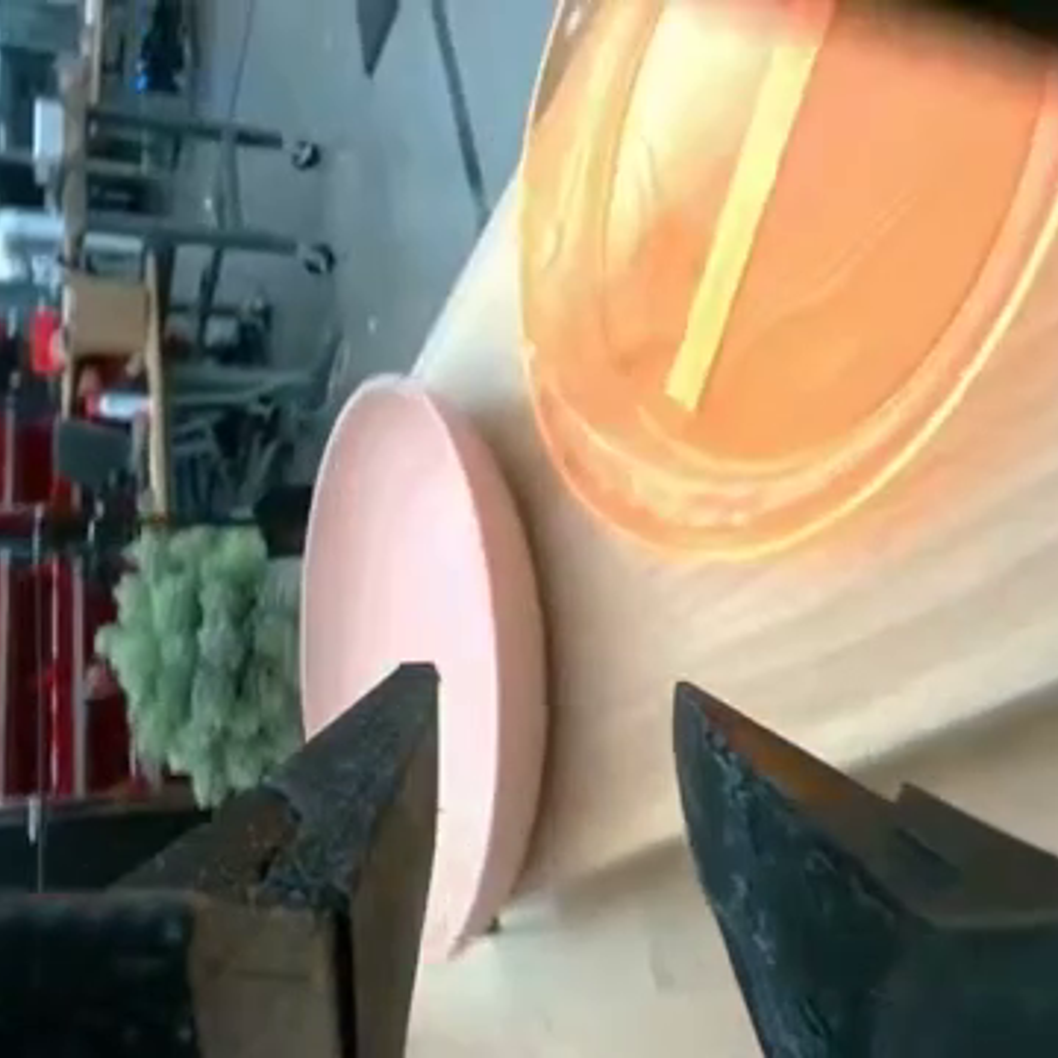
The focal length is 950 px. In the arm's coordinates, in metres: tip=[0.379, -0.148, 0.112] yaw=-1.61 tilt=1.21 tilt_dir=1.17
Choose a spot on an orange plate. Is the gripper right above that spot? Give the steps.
Orange plate: pixel (797, 265)
Going straight down, the gripper lands at: (1039, 658)
Gap right in the picture ≈ -0.050 m
Gap up in the picture ≈ 0.070 m
Picture right, in the arm's axes = (cos(yaw), sin(yaw)) = (cos(-1.61), sin(-1.61)) = (-0.039, -0.999)
Picture up, in the arm's axes = (-sin(yaw), cos(yaw)) = (0.999, -0.039)
Move = gap right × picture right + gap up × picture up = -0.050 × (-0.039, -0.999) + 0.070 × (0.999, -0.039) = (0.072, 0.047) m
Goal = tip + move = (0.379, -0.148) + (0.072, 0.047) = (0.451, -0.101) m
Length of the move = √(0.072² + 0.047²) = 0.086 m
Lined up (within 0.02 m)? 0.086 ≥ 0.02, so no
